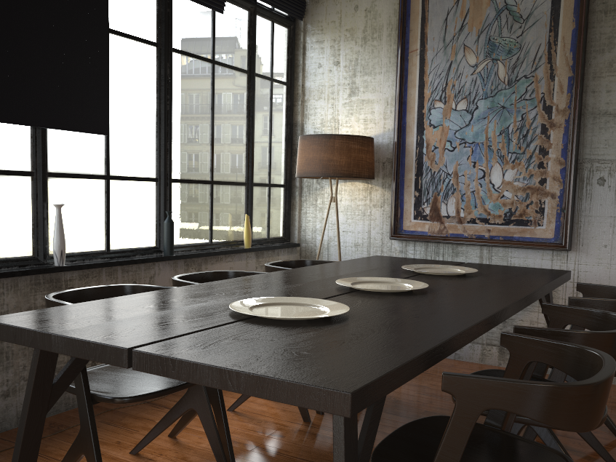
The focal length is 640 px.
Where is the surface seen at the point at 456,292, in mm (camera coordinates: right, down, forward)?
(823, 339, 3560)

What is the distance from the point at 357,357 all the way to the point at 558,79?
4273 millimetres

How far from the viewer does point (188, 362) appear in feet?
6.40

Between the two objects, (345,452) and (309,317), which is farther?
(309,317)

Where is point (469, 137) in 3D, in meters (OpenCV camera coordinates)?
(1.46, -0.84, 5.87)

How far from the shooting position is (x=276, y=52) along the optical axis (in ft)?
21.4

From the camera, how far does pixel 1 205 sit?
13.1ft

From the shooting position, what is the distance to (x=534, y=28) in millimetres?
5558

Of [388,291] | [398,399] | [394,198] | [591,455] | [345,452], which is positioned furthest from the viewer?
[394,198]

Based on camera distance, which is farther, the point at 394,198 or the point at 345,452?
the point at 394,198

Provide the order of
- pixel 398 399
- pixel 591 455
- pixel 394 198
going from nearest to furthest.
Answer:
1. pixel 591 455
2. pixel 398 399
3. pixel 394 198

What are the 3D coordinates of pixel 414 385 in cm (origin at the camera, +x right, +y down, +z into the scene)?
(86, 125, 516)

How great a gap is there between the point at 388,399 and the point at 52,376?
2.79 m

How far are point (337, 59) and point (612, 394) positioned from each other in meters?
3.99

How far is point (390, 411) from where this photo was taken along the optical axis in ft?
14.8

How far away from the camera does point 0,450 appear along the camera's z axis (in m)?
3.65

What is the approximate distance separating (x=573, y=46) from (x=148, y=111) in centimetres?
349

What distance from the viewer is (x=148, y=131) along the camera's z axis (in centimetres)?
504

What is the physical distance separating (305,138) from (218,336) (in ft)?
12.7

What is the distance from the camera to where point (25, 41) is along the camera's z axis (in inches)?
158

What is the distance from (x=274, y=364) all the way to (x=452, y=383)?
1.77 ft

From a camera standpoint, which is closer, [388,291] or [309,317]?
[309,317]

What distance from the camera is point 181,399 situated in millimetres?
3543
